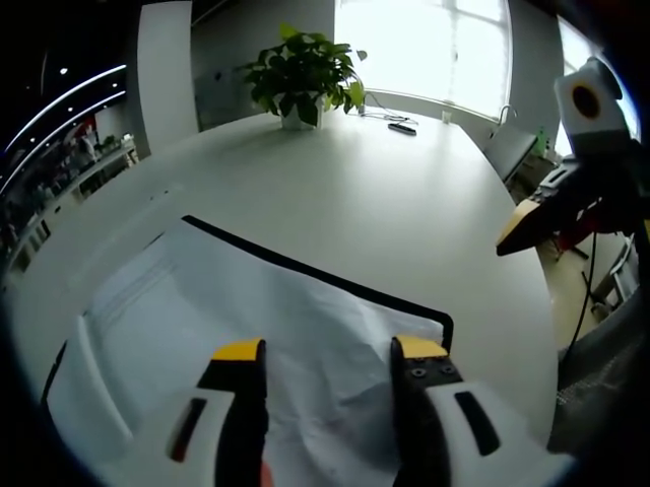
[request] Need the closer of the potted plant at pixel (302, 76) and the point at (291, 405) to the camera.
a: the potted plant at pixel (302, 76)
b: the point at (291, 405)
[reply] b
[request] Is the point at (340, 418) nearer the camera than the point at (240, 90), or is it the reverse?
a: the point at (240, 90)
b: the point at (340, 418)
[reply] b
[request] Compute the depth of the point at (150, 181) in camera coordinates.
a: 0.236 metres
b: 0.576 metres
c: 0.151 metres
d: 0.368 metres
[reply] d
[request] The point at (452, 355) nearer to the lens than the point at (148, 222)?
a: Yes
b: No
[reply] a
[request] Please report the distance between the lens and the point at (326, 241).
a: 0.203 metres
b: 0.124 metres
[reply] a
